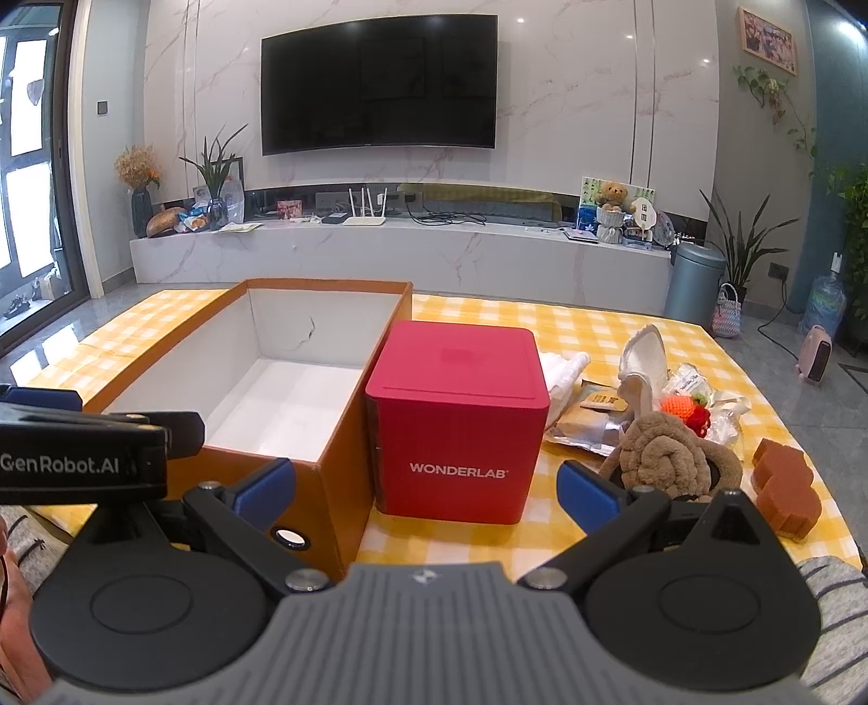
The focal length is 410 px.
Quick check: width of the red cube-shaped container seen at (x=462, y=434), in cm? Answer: 11.2 centimetres.
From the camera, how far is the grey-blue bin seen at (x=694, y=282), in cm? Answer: 143.7 centimetres.
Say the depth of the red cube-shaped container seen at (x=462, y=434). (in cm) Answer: 25.4 centimetres.
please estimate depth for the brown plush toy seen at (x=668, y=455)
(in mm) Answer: 255 millimetres.
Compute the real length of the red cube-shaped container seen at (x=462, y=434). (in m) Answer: 0.159 metres.
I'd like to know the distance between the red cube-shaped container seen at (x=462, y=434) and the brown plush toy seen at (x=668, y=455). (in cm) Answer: 15.5 centimetres.
